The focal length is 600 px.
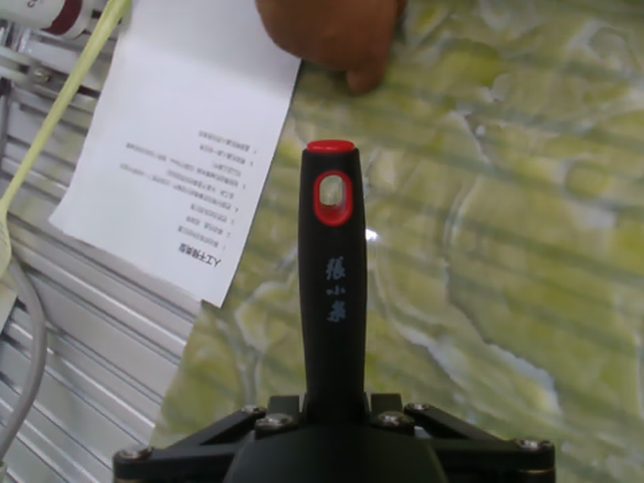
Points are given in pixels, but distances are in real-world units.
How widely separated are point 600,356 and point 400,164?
191mm

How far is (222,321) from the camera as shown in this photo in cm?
52.3

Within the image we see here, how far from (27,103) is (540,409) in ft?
2.035

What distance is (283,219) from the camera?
1.649 feet

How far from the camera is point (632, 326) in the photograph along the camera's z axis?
0.363 meters

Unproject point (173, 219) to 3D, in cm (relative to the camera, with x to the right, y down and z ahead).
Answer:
(-13.6, -2.0, 56.4)

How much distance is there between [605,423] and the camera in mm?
365

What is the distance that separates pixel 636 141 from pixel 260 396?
13.10 inches

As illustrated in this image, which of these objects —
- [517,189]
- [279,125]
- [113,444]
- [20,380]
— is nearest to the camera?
[517,189]

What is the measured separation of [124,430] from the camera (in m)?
0.566

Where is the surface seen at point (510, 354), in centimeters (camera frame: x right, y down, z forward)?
(12.5, 7.5, 39.8)

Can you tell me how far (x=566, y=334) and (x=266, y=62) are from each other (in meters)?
0.331

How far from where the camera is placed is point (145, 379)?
560 millimetres

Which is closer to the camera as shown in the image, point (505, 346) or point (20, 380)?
point (505, 346)

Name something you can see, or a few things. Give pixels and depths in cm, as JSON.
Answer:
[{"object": "printed sheet", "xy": [181, 134], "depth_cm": 57.0}]

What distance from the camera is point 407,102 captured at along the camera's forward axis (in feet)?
1.497

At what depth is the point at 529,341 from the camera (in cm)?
39.3

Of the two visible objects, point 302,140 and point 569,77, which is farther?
point 302,140
